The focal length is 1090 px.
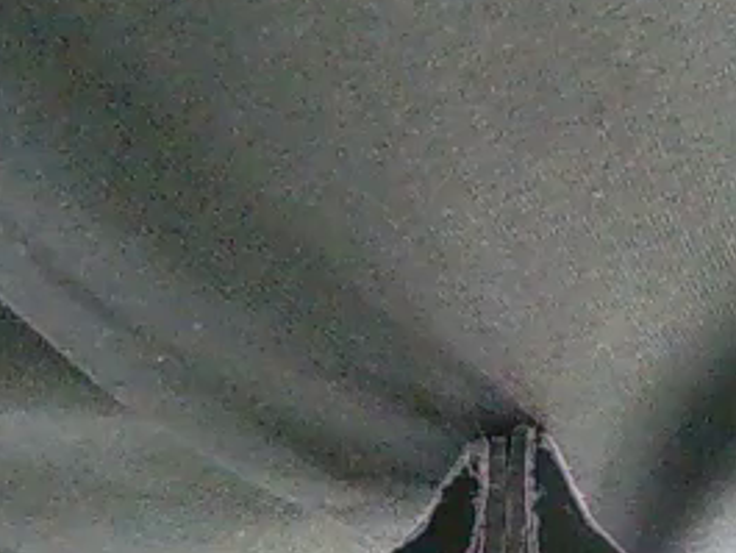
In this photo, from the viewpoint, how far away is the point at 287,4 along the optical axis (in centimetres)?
10.1

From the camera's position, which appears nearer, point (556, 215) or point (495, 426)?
point (556, 215)

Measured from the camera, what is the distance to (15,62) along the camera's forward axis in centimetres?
10.4

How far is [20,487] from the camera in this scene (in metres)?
0.140

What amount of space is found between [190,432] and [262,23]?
5.5cm

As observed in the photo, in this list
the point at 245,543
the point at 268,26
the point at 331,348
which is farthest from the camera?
the point at 245,543

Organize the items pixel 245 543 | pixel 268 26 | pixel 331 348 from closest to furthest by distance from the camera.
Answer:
pixel 268 26 → pixel 331 348 → pixel 245 543

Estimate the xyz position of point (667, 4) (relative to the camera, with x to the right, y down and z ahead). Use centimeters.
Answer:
(3.0, -2.7, 10.5)

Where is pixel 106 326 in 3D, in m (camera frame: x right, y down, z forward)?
(-0.028, 0.006, 0.124)

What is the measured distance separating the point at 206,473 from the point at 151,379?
2.0 centimetres

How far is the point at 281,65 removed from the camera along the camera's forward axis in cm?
10.5

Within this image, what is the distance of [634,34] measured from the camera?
10.7cm

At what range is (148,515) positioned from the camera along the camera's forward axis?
147 mm

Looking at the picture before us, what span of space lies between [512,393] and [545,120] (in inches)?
1.57

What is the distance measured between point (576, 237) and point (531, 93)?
0.020 meters

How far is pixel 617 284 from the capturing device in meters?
0.128

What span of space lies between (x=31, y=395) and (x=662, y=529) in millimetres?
95

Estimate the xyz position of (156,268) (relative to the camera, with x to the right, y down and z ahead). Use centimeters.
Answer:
(-2.2, -0.1, 12.0)

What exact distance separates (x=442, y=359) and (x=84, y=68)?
0.172ft

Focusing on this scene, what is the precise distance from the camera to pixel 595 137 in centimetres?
11.4

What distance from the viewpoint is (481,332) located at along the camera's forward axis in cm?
12.9

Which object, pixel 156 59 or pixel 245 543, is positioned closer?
pixel 156 59
